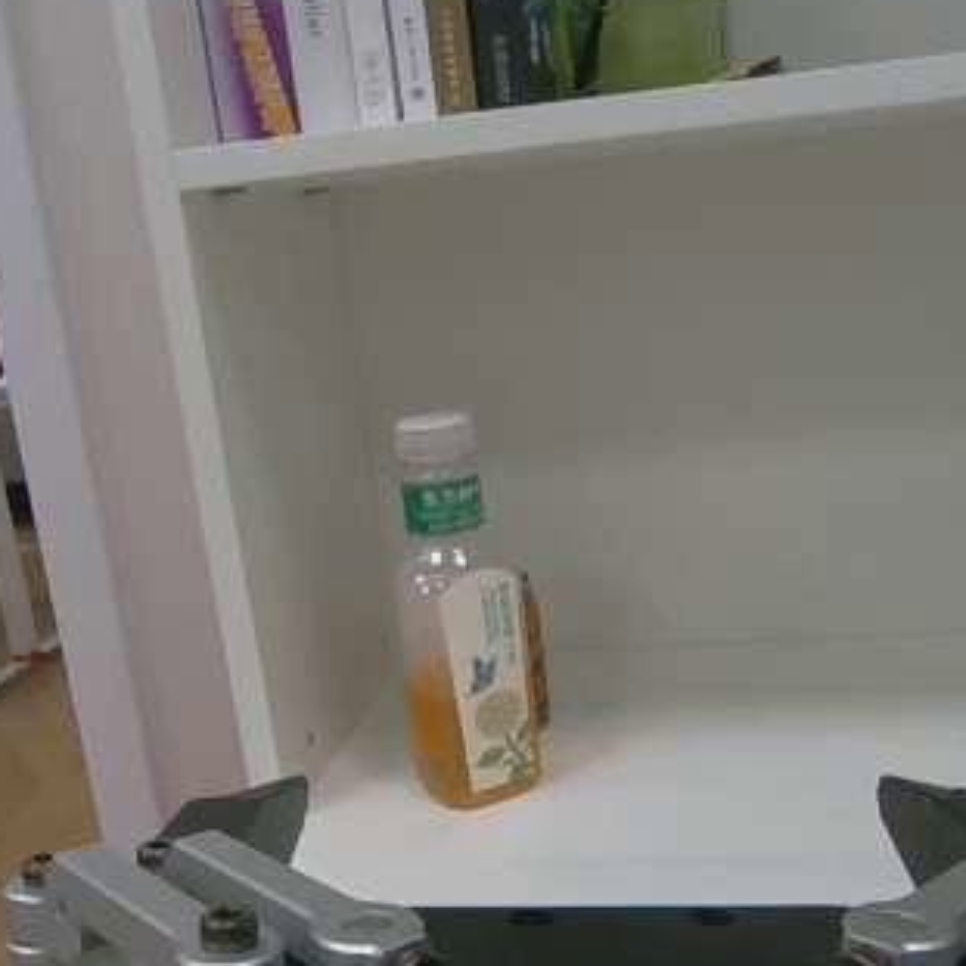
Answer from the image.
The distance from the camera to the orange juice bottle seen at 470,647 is sixty-two centimetres.
